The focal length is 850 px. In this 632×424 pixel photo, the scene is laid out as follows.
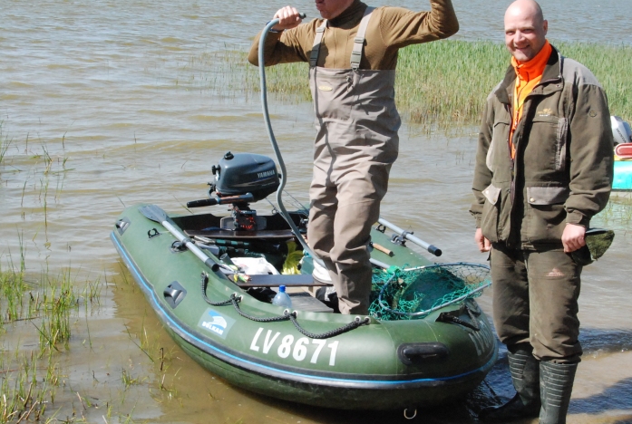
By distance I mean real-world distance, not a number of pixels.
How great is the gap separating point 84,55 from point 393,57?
1470 centimetres

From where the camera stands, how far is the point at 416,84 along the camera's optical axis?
43.9ft

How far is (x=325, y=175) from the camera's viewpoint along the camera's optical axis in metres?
4.15

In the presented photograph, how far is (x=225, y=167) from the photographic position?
5.64 m

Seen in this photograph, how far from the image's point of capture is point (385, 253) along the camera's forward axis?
531 cm

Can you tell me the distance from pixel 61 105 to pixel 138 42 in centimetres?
897

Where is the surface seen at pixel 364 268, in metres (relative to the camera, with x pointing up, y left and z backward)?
(-0.28, -0.24, -4.19)

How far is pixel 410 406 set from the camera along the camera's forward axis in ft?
12.9

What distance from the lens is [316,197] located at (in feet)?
13.9

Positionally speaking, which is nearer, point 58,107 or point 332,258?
point 332,258

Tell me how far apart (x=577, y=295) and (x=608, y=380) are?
139cm

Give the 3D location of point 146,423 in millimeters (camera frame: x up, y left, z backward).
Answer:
(-1007, 806, -4105)

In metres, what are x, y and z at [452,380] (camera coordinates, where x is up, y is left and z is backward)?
(-0.77, -0.63, -3.90)

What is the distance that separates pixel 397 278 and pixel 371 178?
99 centimetres

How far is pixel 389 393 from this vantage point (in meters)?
3.86

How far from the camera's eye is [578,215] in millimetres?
3217

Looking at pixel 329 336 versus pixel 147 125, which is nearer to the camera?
pixel 329 336

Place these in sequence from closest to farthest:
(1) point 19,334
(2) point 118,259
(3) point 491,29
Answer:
(1) point 19,334 < (2) point 118,259 < (3) point 491,29

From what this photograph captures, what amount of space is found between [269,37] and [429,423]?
2.08m

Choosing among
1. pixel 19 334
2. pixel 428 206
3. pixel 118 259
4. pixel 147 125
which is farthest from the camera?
pixel 147 125

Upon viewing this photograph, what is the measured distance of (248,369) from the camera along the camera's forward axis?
13.7ft

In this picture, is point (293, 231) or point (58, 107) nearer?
point (293, 231)

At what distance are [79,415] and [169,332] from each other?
2.85ft
